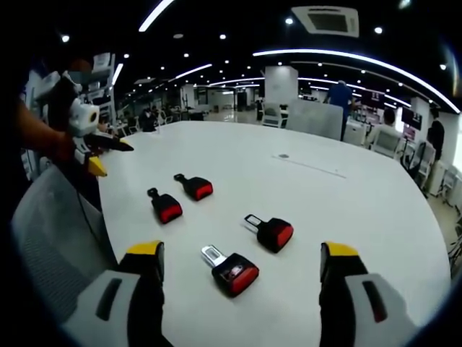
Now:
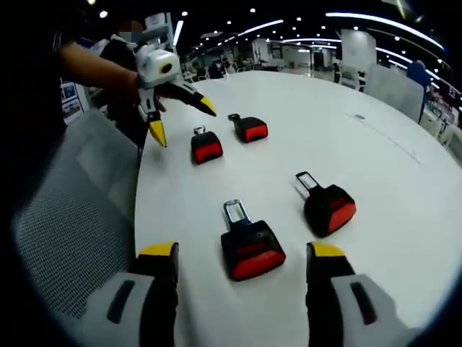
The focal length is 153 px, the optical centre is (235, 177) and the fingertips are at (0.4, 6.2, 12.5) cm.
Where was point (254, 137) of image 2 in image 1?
[203, 195]
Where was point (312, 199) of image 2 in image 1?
[261, 231]
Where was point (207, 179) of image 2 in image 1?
[177, 235]
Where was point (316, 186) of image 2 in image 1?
[261, 222]
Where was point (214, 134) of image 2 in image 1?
[171, 197]
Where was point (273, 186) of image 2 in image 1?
[230, 229]
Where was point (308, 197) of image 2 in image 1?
[258, 231]
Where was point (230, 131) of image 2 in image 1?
[180, 191]
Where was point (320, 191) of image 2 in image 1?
[264, 225]
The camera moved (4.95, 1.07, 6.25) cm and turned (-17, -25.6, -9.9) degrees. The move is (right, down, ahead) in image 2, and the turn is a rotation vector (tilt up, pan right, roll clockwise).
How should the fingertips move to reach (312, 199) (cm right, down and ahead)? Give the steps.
In image 1: (261, 231)
Lens distortion: too large to triangulate
Depth ≈ 14.6 cm
Right of the camera ≈ 8.0 cm
Down from the camera ≈ 2.3 cm
Offset = (right, down, depth) - fingertips = (8.0, 2.3, 14.6) - (0.4, 6.2, 12.5) = (7.6, -3.9, 2.1) cm
If I closed now, would that point be between the fingertips? no
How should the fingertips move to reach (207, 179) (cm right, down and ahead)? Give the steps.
In image 1: (177, 235)
Lens distortion: too large to triangulate
Depth ≈ 22.4 cm
Right of the camera = (x - centre x) * depth / focal length = (207 - 235) * 22.4 / 153 = -4.1 cm
Down from the camera = (y - centre y) * depth / focal length = (179 - 177) * 22.4 / 153 = 0.3 cm
Offset = (right, down, depth) - fingertips = (-4.1, 0.3, 22.4) - (0.4, 6.2, 12.5) = (-4.5, -5.9, 9.9) cm
If I closed now, would that point be between the fingertips? no
